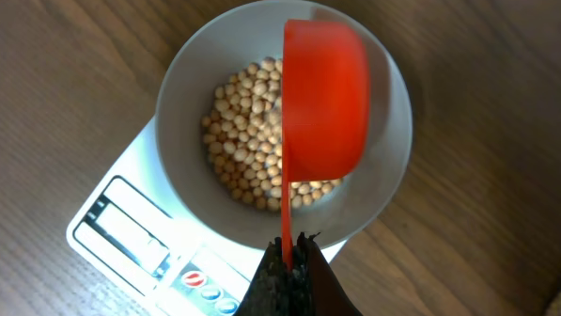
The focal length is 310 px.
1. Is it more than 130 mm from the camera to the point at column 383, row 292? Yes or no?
Yes.
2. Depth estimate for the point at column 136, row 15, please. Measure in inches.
8.9
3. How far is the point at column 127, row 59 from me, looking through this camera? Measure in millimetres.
225
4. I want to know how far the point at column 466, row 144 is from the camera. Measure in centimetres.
22.8
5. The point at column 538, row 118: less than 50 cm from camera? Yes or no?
Yes.
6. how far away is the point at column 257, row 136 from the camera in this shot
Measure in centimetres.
17.7
